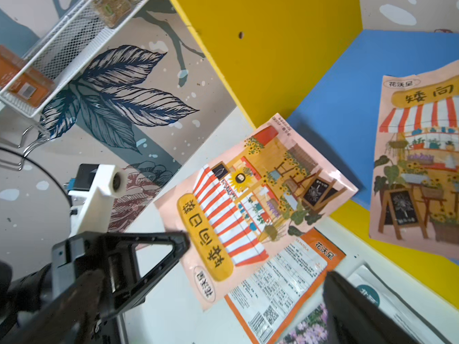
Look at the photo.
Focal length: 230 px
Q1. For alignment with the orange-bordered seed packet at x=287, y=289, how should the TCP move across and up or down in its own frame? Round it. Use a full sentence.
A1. Aligning the claw with the orange-bordered seed packet at x=287, y=289 in gripper coordinates takes 4 inches right and 9 inches down.

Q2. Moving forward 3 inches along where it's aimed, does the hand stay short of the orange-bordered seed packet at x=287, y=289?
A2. yes

